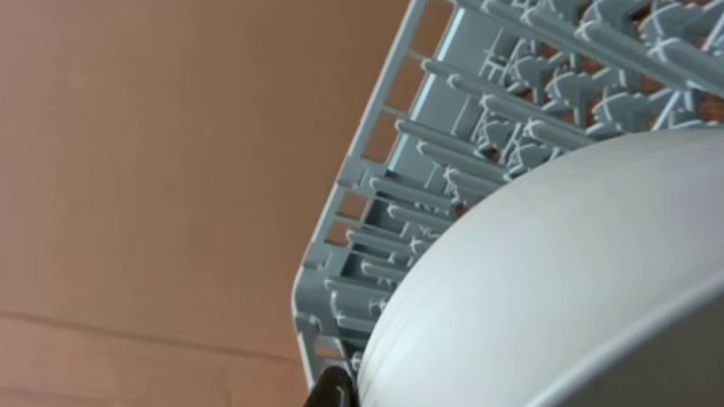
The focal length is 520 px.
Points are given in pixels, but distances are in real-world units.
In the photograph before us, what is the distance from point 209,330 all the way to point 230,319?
26 mm

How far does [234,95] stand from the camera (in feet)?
1.692

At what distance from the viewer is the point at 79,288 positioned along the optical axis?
52.1 cm

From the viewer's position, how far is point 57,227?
49.9 centimetres

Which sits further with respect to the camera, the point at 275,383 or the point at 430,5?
the point at 275,383

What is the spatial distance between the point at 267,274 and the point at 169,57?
0.244 meters

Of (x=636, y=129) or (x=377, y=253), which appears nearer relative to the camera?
(x=636, y=129)

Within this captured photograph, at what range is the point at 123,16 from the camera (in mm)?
471

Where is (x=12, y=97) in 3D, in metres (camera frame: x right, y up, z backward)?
(-0.310, 0.094, -0.461)

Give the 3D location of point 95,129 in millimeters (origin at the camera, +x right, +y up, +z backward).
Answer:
(-249, 69, -487)

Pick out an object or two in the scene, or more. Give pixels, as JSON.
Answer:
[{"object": "grey-green bowl", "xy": [618, 324]}]

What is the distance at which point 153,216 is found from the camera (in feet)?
1.719

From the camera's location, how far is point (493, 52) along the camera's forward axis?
0.457m

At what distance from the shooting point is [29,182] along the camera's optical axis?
48.2cm

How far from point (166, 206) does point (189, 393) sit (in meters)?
0.221

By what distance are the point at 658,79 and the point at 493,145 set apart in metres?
0.152

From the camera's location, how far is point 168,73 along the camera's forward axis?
1.618ft

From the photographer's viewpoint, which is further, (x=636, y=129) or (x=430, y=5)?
(x=430, y=5)
